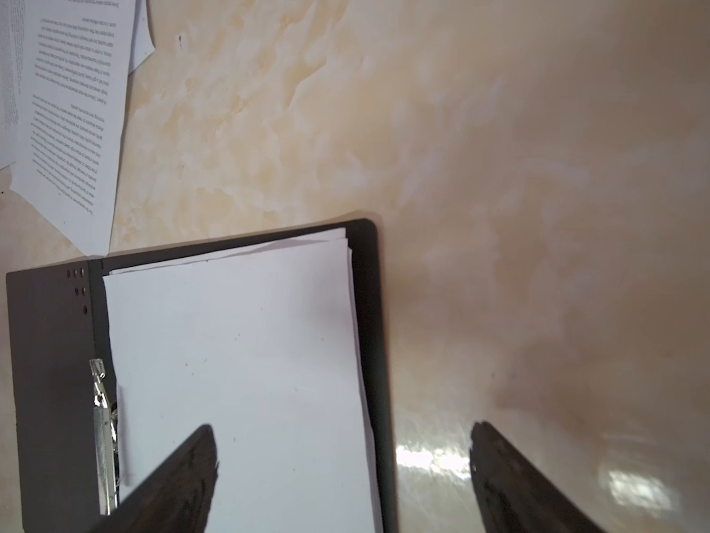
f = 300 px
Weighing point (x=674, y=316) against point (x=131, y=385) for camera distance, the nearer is point (x=674, y=316).
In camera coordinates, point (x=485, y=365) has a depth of 112 millimeters.
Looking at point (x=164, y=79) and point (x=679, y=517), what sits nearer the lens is point (x=679, y=517).
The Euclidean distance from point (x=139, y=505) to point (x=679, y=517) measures 144 millimeters.
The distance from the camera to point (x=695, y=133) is 87 millimeters.
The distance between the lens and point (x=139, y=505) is 61 millimeters.
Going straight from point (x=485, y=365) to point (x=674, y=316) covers 53 millimeters.
